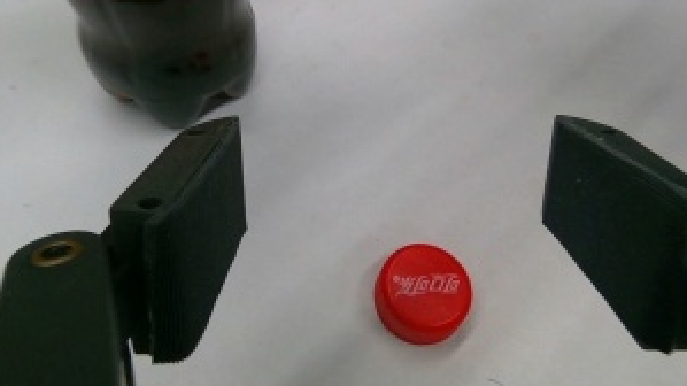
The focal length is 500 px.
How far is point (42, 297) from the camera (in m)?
0.061
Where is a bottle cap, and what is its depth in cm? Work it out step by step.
Pixel: (423, 292)
Opposite edges: (395, 335), (450, 252)
Size in the image = sqrt((450 - 395)^2 + (335 - 252)^2) = 100 px
True size ≈ 3.2 cm
Depth = focal length * true size / size in the image = 500 * 3.2 / 100 = 16.0 cm
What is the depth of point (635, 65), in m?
0.252
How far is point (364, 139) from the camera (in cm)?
20.2
